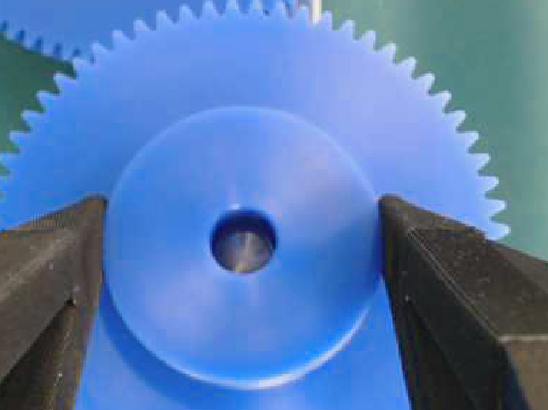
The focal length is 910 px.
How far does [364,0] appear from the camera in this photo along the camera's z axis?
24.4 centimetres

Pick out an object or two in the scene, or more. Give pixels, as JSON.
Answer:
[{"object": "small gear", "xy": [241, 279]}]

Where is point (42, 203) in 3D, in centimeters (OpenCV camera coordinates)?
(-4.4, 0.0, 17.4)

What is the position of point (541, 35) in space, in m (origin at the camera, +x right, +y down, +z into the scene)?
(0.071, -0.045, 0.241)

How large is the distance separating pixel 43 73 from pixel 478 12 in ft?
0.39

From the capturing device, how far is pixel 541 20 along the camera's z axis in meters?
0.24

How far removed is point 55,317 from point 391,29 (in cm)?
13.7

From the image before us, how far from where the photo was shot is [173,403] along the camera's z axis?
0.549ft

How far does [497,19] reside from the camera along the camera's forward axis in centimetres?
24.2

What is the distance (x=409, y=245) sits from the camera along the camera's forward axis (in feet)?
0.47

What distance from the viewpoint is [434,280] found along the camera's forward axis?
128 millimetres

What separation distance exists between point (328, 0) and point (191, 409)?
0.12 m

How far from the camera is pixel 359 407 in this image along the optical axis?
0.17 metres

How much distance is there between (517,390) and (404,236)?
0.05 m

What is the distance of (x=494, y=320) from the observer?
0.11 meters
